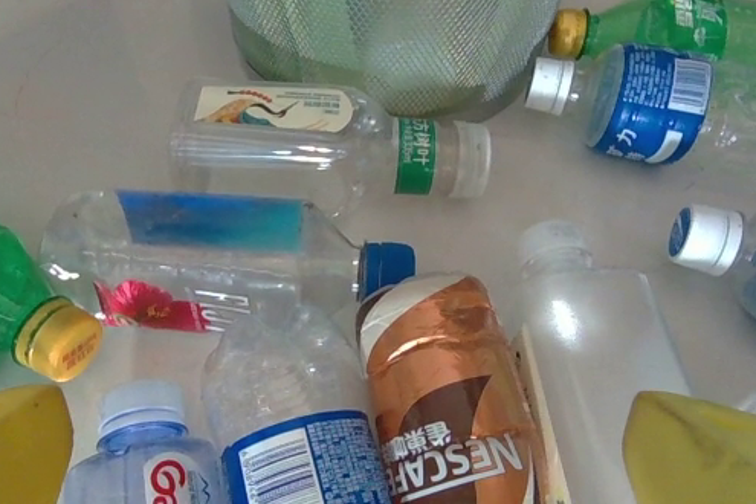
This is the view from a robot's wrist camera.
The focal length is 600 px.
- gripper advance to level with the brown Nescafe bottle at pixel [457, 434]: 0.076 m
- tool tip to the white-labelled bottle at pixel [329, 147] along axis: 0.202 m
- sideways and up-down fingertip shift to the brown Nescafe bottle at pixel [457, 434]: right 0.037 m; down 0.086 m
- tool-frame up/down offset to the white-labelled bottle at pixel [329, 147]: down 0.033 m
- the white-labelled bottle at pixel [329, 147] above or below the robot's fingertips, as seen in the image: above
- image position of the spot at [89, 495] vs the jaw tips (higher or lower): lower
